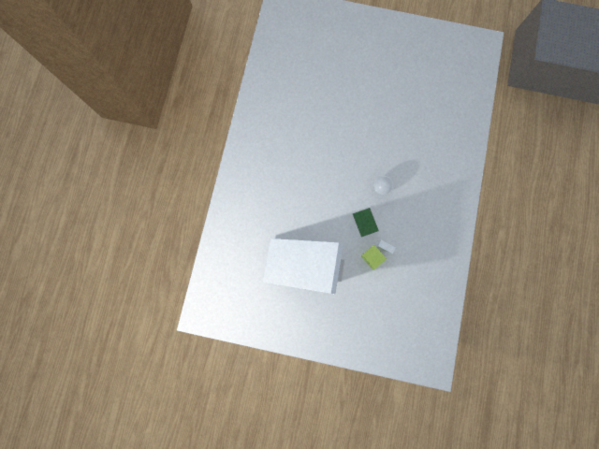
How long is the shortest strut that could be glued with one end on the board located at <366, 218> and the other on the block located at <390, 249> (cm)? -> approx. 2.9 centimetres
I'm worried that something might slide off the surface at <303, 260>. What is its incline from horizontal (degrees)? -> approx. 40°
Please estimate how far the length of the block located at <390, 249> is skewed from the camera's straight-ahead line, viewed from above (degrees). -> approx. 64°
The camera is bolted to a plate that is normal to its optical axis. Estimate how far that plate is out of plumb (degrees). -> approx. 81°
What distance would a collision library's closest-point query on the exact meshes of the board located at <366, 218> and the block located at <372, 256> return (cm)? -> approx. 3.5 centimetres
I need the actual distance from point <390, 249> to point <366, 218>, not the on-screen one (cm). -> approx. 11.7 centimetres
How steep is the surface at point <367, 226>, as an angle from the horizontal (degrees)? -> approx. 6°
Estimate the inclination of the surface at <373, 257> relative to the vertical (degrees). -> approx. 89°
